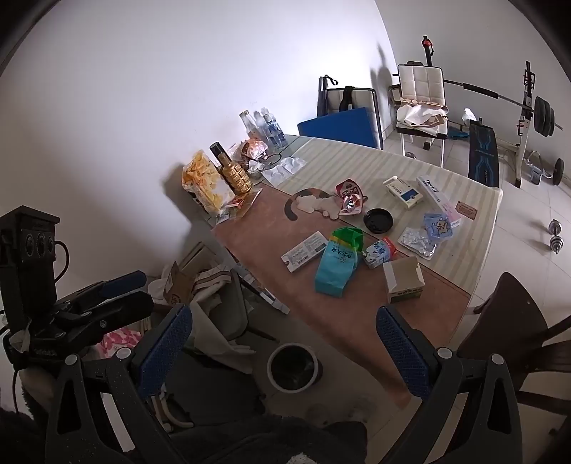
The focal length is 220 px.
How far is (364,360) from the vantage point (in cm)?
42.5

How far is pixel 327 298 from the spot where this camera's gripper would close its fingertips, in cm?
44.6

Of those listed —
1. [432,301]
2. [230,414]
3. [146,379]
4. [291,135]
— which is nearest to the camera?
[146,379]

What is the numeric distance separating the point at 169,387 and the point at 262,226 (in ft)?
2.384

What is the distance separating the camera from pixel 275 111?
43.37 inches

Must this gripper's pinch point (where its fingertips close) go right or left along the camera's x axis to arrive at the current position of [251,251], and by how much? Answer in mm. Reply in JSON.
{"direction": "left", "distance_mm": 112}

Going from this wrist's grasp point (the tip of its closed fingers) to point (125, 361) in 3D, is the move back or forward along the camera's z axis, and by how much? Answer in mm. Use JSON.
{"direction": "back", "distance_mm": 67}

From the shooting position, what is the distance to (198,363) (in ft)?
2.819

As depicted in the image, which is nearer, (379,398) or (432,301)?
(432,301)

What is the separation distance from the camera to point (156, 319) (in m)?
0.873

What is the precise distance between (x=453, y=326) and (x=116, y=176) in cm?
127.8

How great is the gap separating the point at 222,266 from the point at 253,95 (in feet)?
3.004

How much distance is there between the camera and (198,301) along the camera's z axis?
0.906 metres

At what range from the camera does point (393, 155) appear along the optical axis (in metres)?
0.738

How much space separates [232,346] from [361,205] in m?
0.898

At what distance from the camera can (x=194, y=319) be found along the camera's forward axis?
88.2 cm

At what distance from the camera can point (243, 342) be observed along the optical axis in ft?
4.393

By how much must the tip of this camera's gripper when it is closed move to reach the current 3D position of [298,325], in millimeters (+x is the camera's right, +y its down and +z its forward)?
(90, 478, 1141)

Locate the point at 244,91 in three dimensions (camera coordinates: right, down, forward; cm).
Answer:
(-20.1, -77.2, 92.9)

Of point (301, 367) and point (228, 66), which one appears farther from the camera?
point (301, 367)

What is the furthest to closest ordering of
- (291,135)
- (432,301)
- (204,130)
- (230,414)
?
1. (291,135)
2. (204,130)
3. (230,414)
4. (432,301)

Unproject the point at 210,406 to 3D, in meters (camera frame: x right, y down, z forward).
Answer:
(-0.313, 0.710, 0.708)

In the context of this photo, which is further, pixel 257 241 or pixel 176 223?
pixel 176 223

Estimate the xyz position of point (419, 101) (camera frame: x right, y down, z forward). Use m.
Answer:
(1.098, -1.131, 1.252)

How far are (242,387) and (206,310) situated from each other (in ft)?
1.590

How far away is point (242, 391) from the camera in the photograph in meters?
0.969

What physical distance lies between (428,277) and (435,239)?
0.101 metres
